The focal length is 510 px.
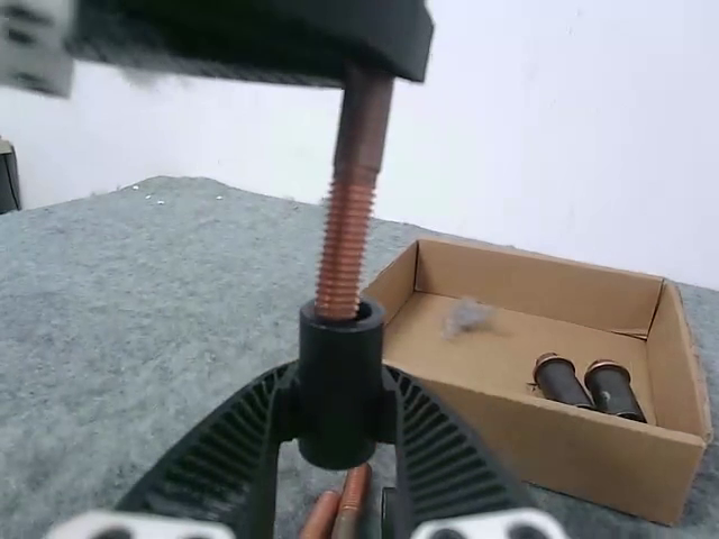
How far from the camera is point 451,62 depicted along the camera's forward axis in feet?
1.48

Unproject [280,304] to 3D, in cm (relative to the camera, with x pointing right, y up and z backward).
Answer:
(-6.3, -2.4, -35.6)

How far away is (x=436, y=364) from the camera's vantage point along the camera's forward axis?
285mm

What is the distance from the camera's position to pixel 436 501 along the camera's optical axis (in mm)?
79

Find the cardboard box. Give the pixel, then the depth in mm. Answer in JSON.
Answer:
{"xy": [539, 438], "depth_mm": 197}

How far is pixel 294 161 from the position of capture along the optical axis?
59.9 centimetres

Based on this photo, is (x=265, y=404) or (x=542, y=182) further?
(x=542, y=182)

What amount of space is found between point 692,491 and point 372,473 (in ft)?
0.43

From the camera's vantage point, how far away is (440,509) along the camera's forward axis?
78 mm

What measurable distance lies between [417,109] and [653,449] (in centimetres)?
37.8

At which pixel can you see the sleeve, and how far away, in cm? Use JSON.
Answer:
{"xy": [337, 347], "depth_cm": 10.2}

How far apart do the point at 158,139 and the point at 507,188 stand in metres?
0.53

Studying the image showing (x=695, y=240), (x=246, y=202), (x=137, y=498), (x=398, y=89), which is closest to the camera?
(x=137, y=498)

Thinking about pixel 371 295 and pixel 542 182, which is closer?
pixel 371 295

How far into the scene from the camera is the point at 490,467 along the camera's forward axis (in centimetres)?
8.5

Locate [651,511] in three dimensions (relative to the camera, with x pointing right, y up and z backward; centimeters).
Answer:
(10.5, -9.1, -19.0)

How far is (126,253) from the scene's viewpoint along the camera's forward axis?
0.45m

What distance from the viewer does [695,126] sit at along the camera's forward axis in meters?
0.36

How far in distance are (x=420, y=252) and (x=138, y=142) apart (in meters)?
0.60
